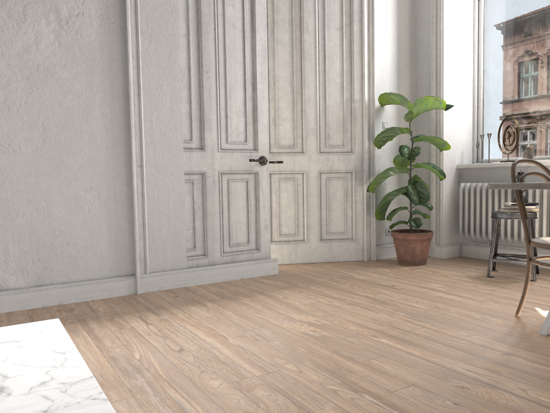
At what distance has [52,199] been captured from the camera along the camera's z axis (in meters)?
3.22

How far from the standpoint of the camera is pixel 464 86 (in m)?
4.87

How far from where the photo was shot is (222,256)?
393cm

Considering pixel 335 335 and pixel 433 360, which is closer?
pixel 433 360

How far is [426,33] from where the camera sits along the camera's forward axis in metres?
4.84

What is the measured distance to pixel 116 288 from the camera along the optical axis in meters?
3.44

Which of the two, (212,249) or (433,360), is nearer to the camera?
(433,360)

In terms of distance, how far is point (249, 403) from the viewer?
1757 mm

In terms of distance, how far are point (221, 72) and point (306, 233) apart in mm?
1713

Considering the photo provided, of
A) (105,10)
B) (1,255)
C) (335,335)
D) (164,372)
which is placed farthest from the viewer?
(105,10)

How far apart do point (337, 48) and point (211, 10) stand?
138 centimetres

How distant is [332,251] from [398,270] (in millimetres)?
722

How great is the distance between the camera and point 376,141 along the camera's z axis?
4585 mm

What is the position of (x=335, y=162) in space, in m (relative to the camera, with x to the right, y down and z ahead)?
(0.59, -0.47, 4.64)

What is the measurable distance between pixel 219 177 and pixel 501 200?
101 inches

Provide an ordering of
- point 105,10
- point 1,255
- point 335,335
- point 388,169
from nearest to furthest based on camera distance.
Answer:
point 335,335 < point 1,255 < point 105,10 < point 388,169

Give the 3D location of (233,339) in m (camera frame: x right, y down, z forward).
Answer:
(-0.22, 0.67, 2.46)

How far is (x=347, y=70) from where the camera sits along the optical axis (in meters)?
4.62

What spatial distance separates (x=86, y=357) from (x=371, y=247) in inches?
123

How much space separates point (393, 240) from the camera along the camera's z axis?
4.53 metres

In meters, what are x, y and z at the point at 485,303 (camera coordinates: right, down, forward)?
(1.36, 0.60, 3.08)

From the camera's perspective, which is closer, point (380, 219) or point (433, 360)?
point (433, 360)

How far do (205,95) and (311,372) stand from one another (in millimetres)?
2485
